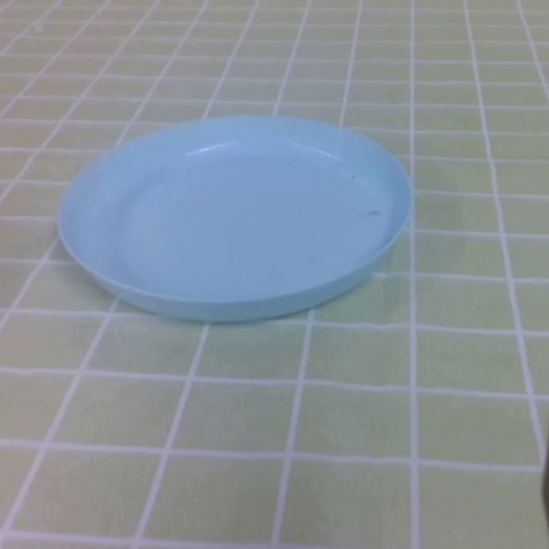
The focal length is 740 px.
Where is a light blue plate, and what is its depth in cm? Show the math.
Position in the image: (119, 264)
Endpoints: (59, 219), (407, 219)
Size in pixels = 407 − 59 = 348 px
Real size ≈ 18.8 cm
Distance from the camera = focal length × real size / size in pixels = 740 × 18.8 / 348 = 40.0 cm
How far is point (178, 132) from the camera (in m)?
0.480
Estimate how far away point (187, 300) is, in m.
0.348
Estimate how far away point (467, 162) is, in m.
0.481
